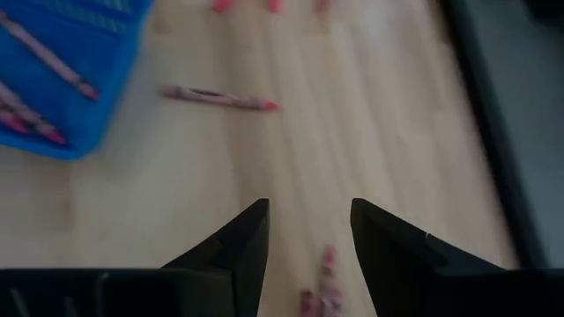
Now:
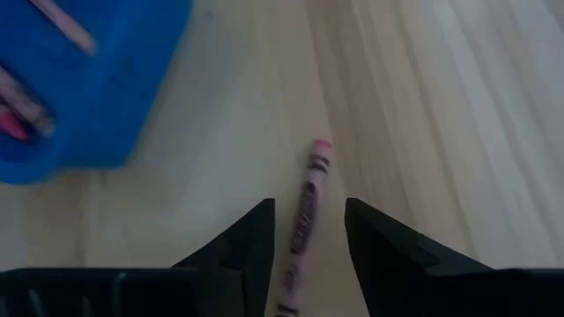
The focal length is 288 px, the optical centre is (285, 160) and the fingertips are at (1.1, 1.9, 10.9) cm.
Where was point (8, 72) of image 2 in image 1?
[10, 89]
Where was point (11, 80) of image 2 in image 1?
[13, 95]
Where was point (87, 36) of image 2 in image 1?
[68, 69]
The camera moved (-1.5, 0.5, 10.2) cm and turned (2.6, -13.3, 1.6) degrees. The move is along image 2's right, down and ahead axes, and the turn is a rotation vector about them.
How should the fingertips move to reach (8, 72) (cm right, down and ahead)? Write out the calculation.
Same point in image 1: (10, 89)
Lens distortion: small
With the camera's turn undone = (10, 89) rotated by (-2.6, 13.3, -1.6) degrees = (116, 119)
Shift in x = 116 − 8 = 108 px
Pixels from centre = 116 − 285 = -169 px
Depth = (focal length × move right − pixels from centre × move ahead) ÷ shift = (288 × (-1.5) − (-169) × 10.2) ÷ 108 = (-432 − (-1723.8)) ÷ 108 = 1291.8 ÷ 108 = 12.0 cm
Right of the camera ≈ -11.7 cm
Down from the camera ≈ -3.7 cm
From the fingertips = (right, down, depth) − fingertips = (-11.7, -3.7, 12.0) − (1.1, 1.9, 10.9) = (-12.8, -5.6, 1.1) cm
Would the fingertips close on that exact spot? no
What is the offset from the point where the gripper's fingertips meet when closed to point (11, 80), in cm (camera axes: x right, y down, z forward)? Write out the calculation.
Same point in image 1: (13, 95)
Lens distortion: small
With the camera's turn undone = (13, 95) rotated by (-2.6, 13.3, -1.6) degrees = (119, 123)
Shift in x = 119 − 11 = 108 px
Pixels from centre = 119 − 285 = -166 px
Depth = (focal length × move right − pixels from centre × move ahead) ÷ shift = (288 × (-1.5) − (-166) × 10.2) ÷ 108 = (-432 − (-1693.2)) ÷ 108 = 1261.2 ÷ 108 = 11.7 cm
Right of the camera ≈ -11.3 cm
Down from the camera ≈ -3.3 cm
From the fingertips = (right, down, depth) − fingertips = (-11.3, -3.3, 11.7) − (1.1, 1.9, 10.9) = (-12.4, -5.2, 0.8) cm
Would the fingertips close on that exact spot? no
